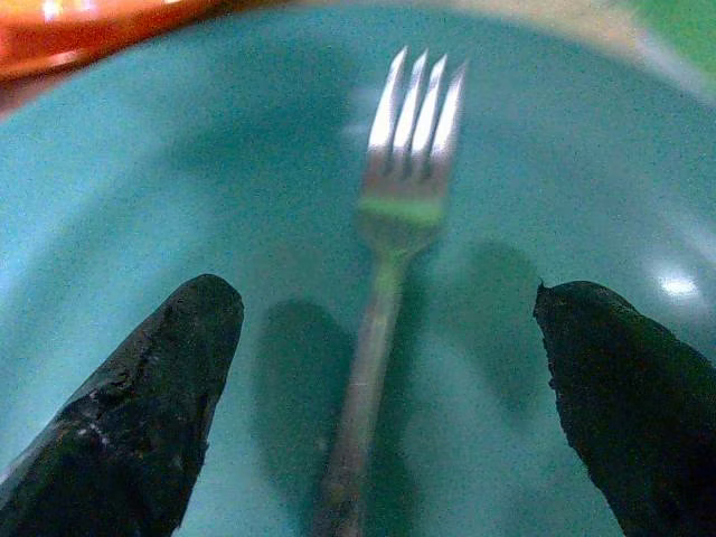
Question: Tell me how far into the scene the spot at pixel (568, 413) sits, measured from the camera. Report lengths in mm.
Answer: Looks like 87 millimeters.

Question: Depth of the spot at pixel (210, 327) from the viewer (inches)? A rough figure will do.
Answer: It's about 3 inches away.

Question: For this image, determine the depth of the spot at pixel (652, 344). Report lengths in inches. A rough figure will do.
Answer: The camera is 3 inches from the spot at pixel (652, 344).

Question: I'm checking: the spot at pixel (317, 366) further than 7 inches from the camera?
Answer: no

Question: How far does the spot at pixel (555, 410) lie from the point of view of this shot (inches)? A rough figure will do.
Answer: 4 inches, roughly.

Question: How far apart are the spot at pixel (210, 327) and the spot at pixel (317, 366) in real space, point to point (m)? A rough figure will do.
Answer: Best guess: 0.03 meters.

